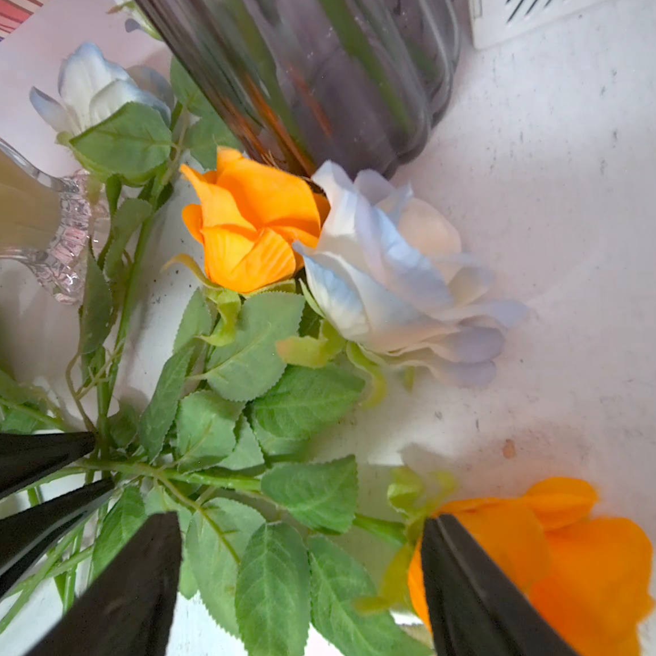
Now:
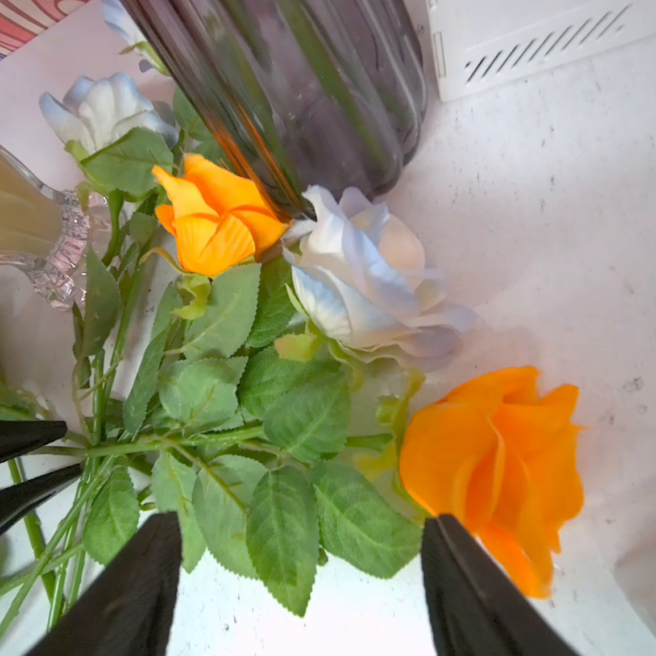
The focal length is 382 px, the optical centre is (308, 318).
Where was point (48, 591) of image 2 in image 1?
[66, 593]
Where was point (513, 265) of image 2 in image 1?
[566, 241]
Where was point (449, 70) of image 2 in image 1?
[486, 8]
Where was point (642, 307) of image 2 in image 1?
out of view
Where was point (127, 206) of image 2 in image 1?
[126, 191]
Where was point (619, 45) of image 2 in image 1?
out of view
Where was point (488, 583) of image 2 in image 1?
on the gripper
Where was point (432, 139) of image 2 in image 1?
[465, 95]
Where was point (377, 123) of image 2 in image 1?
[402, 76]
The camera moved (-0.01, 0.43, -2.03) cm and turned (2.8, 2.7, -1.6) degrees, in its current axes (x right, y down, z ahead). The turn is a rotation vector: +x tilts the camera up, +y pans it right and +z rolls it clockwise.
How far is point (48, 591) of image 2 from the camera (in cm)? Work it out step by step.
In image 1: (66, 593)
Lens distortion: small, but non-square pixels can throw off triangulation
Estimated depth ≈ 24.2 cm
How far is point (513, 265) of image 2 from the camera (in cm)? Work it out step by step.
In image 1: (566, 241)
Lens distortion: small
Corrected for the turn = (566, 241) rotated by (-2.8, -2.7, 1.6) degrees = (540, 269)
Shift in x = 540 − 513 = 27 px
Pixels from centre = 540 − 308 = 232 px
Depth = (focal length × move right − pixels from centre × move ahead) / shift = (382 × (-0.01) − 232 × (-2.03)) / 27 = (-3.82 − (-470.96)) / 27 = 467.14 / 27 = 17.3 cm
